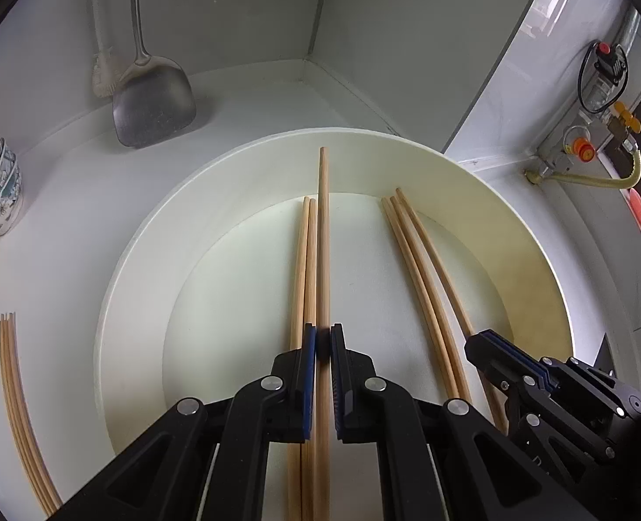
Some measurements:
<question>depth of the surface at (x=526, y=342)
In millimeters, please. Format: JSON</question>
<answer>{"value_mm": 167}</answer>
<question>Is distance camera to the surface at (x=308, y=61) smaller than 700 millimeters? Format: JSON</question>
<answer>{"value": true}</answer>
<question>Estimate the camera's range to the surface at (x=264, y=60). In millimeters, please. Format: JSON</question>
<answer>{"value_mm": 295}</answer>
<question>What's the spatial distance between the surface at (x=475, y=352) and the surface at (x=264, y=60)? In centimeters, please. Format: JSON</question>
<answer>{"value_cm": 40.9}</answer>
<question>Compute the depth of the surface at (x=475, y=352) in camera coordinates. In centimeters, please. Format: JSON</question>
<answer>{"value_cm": 12.8}</answer>
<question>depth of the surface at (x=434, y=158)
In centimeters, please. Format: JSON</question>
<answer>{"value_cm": 17.7}</answer>
